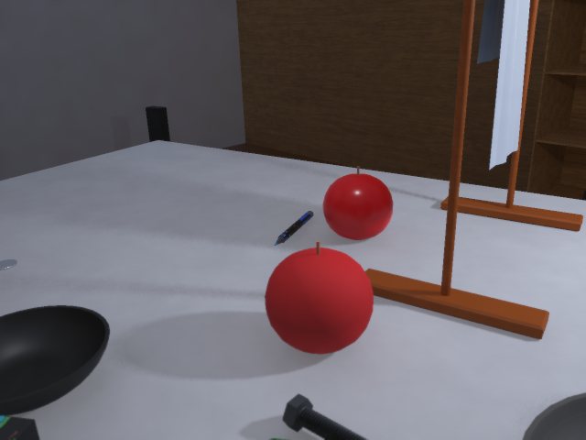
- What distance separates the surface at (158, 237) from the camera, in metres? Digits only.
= 0.618
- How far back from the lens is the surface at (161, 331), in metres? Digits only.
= 0.431
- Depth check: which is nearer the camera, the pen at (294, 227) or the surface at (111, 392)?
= surface at (111, 392)
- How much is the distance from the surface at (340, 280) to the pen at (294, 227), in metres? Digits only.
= 0.255
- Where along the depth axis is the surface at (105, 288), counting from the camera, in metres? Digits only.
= 0.504
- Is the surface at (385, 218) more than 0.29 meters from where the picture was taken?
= yes
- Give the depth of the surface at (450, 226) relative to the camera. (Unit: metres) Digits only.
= 0.423
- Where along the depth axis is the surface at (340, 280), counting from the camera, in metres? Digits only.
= 0.362
